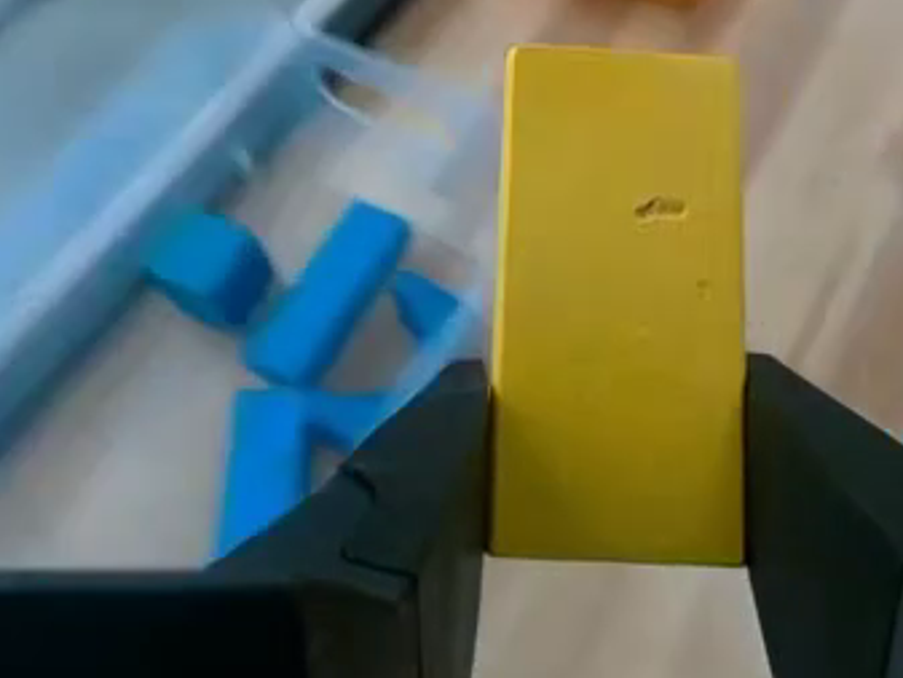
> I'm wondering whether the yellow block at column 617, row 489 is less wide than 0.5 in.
no
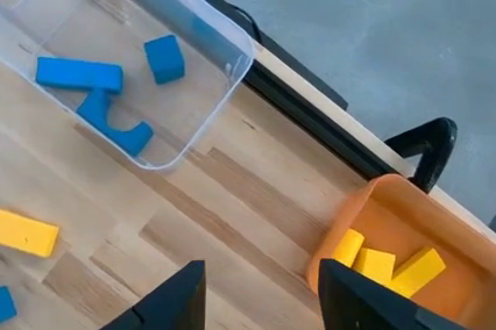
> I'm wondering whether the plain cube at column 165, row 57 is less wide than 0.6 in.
no
